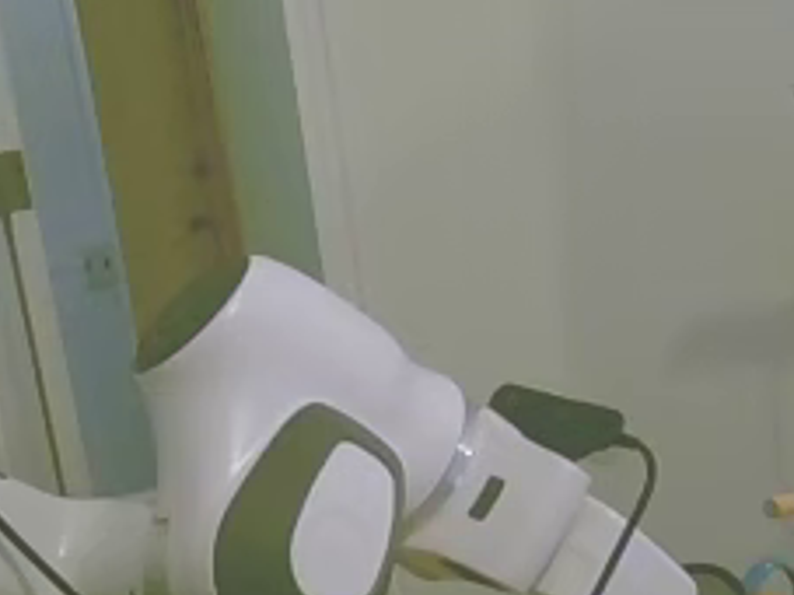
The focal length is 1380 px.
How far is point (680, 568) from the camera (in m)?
0.62
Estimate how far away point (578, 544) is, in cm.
60.6
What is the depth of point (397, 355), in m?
0.61
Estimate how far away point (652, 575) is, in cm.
61.4
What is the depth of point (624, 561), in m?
0.61
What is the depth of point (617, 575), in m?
0.61
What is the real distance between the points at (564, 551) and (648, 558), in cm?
3.8
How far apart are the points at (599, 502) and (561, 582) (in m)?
0.04
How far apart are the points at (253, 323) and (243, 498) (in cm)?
7.4
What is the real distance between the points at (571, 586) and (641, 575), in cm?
3.4
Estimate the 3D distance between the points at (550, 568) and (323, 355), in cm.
13.8
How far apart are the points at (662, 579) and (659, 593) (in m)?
0.006
